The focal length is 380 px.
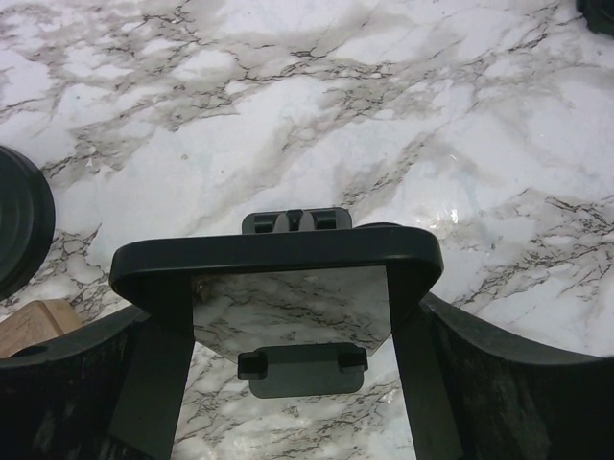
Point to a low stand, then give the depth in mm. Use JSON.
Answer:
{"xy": [294, 221], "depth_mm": 213}

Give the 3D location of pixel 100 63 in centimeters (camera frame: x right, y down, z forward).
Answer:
(-14.9, -12.0, 26.4)

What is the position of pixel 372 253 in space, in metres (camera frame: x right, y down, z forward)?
(0.013, 0.004, 0.076)

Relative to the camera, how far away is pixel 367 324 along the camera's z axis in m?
0.125

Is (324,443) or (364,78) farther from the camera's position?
(364,78)

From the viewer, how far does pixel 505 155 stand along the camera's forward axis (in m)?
0.251

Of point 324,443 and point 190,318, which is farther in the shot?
point 324,443

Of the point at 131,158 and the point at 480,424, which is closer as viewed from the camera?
the point at 480,424

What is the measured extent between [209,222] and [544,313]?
8.81 inches

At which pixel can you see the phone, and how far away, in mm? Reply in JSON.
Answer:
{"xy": [288, 255], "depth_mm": 78}

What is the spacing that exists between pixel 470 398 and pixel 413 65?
242mm

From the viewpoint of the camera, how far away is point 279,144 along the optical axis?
10.02 inches

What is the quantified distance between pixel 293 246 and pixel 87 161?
0.777 ft

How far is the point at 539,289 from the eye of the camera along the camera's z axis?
0.240 m

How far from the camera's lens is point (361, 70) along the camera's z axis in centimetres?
26.0

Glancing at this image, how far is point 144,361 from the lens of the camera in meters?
0.097

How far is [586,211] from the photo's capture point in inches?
9.66

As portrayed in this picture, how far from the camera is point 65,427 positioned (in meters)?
0.066

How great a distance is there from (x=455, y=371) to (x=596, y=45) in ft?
0.963
